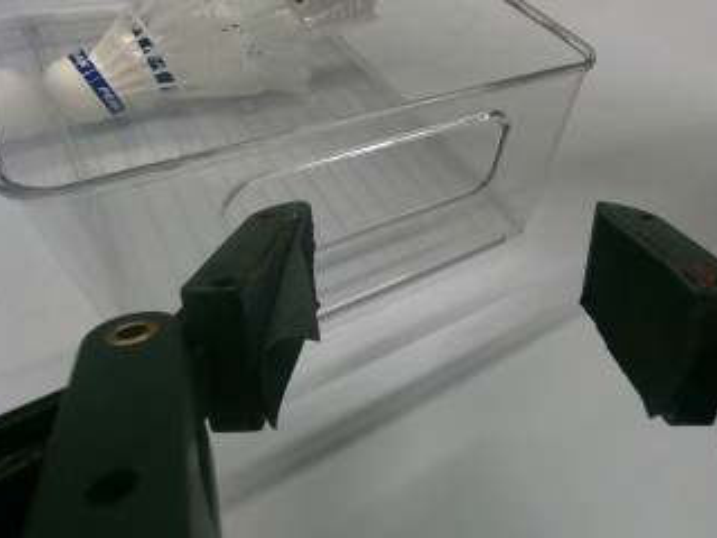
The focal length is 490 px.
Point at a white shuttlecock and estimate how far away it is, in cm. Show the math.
Position in the image: (184, 50)
Opposite edges: (46, 71), (345, 25)
Span in pixels = √((345 − 46)² + (71 − 25)²) = 303 px
Real span ≈ 13.0 cm
Distance = focal length × real span / span in pixels = 490 × 13.0 / 303 = 21.0 cm
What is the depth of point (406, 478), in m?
0.14
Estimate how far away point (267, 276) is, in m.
0.08
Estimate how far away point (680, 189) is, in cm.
24.1
